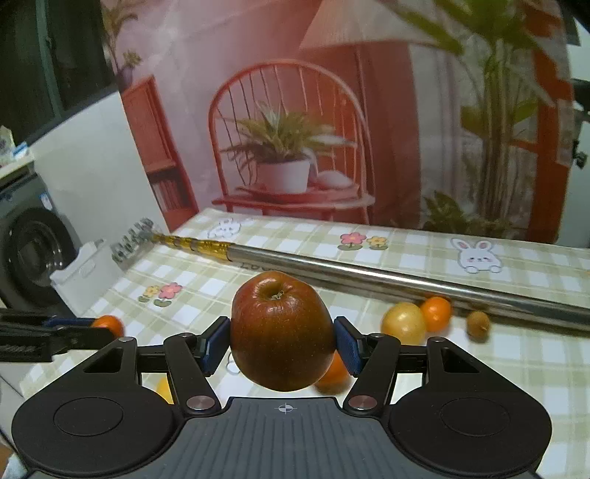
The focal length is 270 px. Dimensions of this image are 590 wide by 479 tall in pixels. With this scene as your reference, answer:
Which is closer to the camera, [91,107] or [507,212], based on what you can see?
[507,212]

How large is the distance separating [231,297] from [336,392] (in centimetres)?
19.7

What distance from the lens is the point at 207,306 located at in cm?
35.9

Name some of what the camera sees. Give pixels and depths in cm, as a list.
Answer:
- small brownish fruit (478, 324): 21.7 cm
- pale yellow round fruit (403, 323): 22.8 cm
- dark red apple (282, 330): 11.4 cm

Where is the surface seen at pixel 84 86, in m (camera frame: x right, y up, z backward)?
(-1.731, 1.495, -1.561)

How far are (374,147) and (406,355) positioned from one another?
54.0 cm

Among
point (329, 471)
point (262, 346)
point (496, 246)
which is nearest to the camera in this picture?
point (329, 471)

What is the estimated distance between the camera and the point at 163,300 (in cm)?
39.0

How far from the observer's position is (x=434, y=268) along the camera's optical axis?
1.072ft

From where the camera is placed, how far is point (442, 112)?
417mm

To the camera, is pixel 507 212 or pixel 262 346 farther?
pixel 507 212

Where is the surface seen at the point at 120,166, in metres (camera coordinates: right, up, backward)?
(-0.794, 0.446, -1.120)

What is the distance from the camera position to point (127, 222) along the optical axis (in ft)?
4.130

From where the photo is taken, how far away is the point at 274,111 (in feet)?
1.836

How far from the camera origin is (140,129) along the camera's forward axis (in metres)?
0.716

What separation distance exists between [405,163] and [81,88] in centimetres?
255.8

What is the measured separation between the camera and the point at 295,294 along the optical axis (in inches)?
4.92

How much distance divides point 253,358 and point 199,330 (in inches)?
9.12
